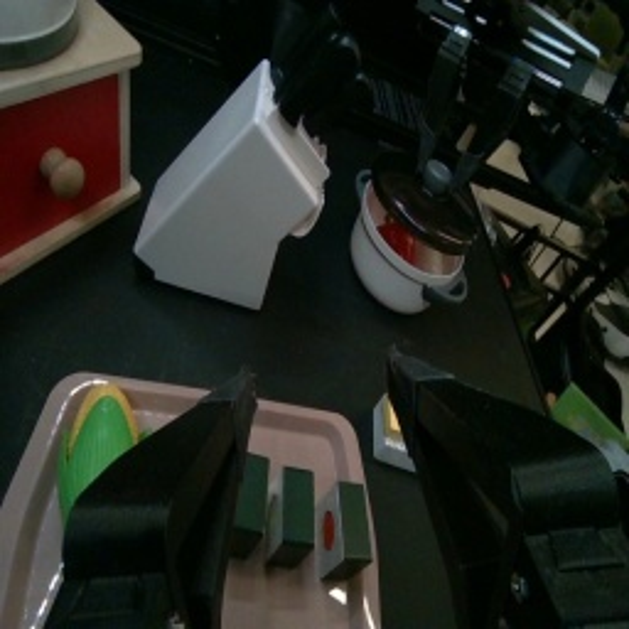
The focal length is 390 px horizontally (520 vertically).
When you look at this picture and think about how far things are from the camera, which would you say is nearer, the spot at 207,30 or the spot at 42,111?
the spot at 42,111
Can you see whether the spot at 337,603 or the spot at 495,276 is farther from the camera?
the spot at 495,276
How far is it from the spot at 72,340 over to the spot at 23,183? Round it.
4 in
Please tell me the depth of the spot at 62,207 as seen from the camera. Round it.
12 in
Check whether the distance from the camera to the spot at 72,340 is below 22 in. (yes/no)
yes
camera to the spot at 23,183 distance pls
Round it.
11 in
